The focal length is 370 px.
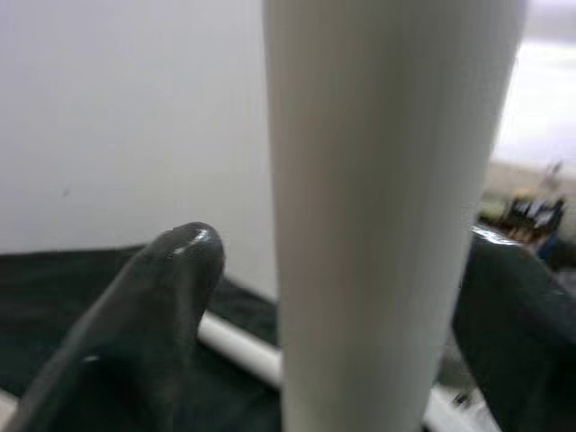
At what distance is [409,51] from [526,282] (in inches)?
1.79

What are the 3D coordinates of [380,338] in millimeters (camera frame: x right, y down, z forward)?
(17, 24, 67)

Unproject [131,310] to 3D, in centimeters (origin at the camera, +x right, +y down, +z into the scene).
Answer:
(-2.6, 1.7, 6.1)

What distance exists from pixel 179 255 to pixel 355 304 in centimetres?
3.6

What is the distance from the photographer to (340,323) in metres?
0.067

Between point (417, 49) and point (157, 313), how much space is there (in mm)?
59

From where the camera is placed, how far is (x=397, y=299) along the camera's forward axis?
6.4 cm

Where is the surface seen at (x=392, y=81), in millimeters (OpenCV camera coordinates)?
(15, -19, 54)

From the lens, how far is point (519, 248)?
0.072m

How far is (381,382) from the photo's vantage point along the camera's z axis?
0.072m

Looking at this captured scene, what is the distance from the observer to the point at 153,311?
63mm

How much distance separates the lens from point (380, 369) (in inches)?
2.78

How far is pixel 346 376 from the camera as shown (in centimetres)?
7.2

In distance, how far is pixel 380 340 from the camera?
68 mm

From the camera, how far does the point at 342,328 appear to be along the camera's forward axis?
67 mm
